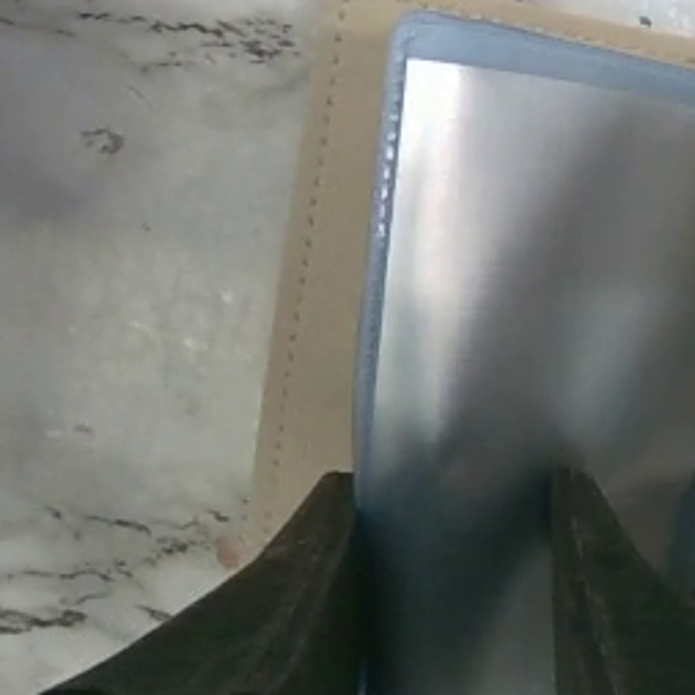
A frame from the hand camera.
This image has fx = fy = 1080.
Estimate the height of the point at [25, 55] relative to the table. around 0 centimeters
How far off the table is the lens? around 16 centimeters
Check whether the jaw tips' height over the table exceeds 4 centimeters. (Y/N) N
